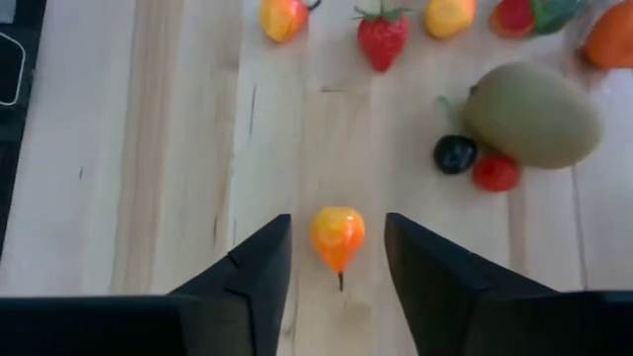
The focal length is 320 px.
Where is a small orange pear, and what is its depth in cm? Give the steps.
Position in the image: (337, 237)
Edges: (310, 233), (355, 253)
Apparent span = √((355 - 310)² + (253 - 233)²) = 49 px
Real span ≈ 2.7 cm
Distance = focal length × real span / apparent span = 320 × 2.7 / 49 = 17.6 cm
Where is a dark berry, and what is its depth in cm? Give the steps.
Position in the image: (455, 153)
Edges: (455, 134), (455, 174)
Apparent span = 174 - 134 = 40 px
Real span ≈ 2.4 cm
Distance = focal length × real span / apparent span = 320 × 2.4 / 40 = 19.2 cm
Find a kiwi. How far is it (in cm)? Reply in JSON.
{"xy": [535, 113], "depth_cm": 16.9}
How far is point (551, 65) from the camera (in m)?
0.22
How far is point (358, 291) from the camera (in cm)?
19.6
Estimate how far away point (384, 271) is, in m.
0.20
